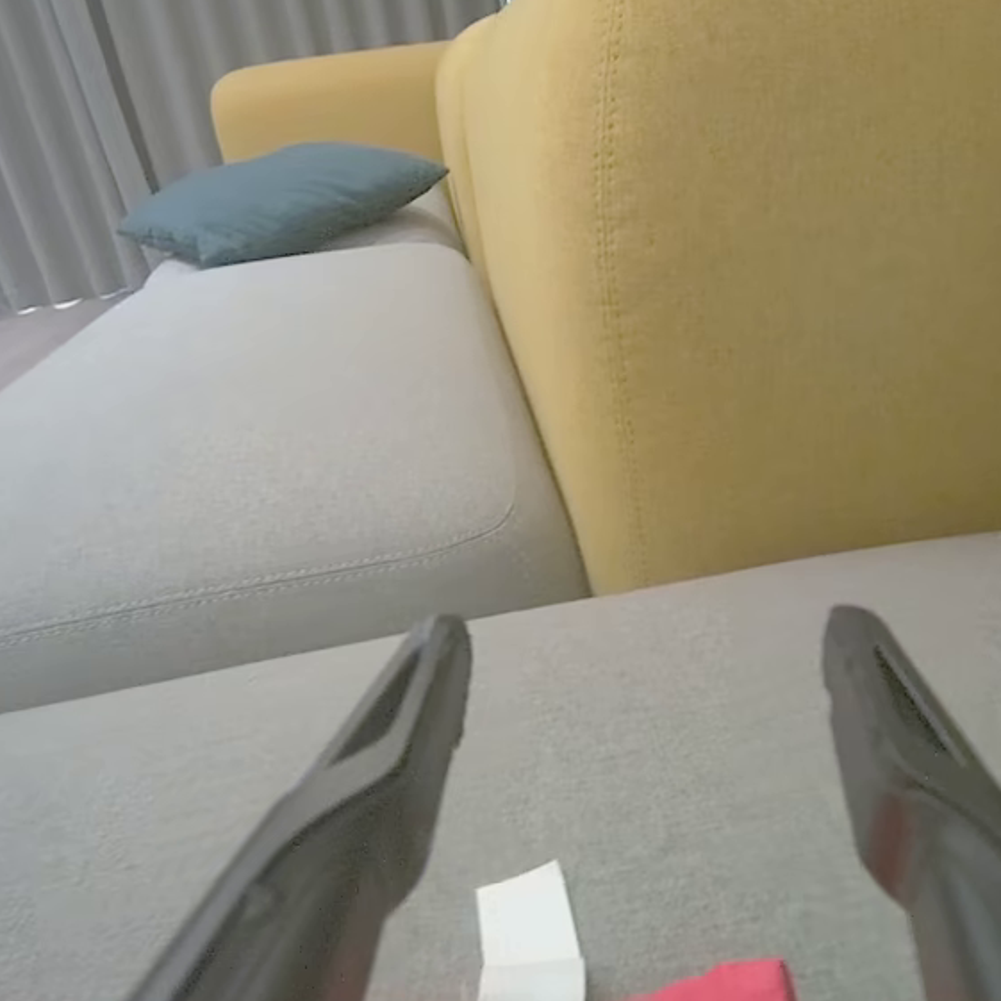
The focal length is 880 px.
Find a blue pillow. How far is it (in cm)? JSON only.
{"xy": [248, 209], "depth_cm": 146.4}
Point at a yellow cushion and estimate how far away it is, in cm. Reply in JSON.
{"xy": [771, 102], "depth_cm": 41.5}
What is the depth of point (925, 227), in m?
0.455
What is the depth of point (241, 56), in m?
3.103
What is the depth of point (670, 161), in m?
0.423
